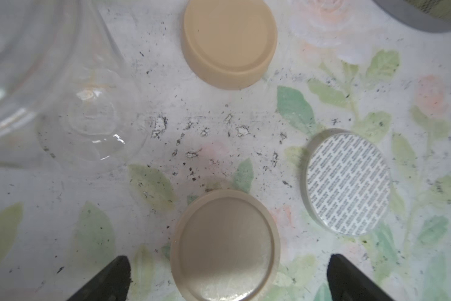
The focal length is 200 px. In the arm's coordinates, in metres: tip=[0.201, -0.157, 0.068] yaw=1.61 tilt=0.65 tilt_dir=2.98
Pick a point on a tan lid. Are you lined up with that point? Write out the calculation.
Tan lid: pixel (224, 250)
Spot straight below the gripper: (222, 242)
Gap right in the image ≈ 0.002 m
Gap up in the image ≈ -0.006 m
Image right, in the arm's axes = (cos(yaw), sin(yaw)) = (cos(1.61), sin(1.61)) = (-0.039, 0.999)
Image up, in the arm's axes = (-sin(yaw), cos(yaw)) = (-0.999, -0.039)
Move = gap right × image right + gap up × image up = 0.002 × (-0.039, 0.999) + (-0.006) × (-0.999, -0.039) = (0.006, 0.002) m
New position = tip + move = (0.201, -0.157) + (0.006, 0.002) = (0.207, -0.155) m
Length of the move = √(0.006² + 0.002²) = 0.006 m
Lined up (within 0.02 m)? 0.006 < 0.02, so yes
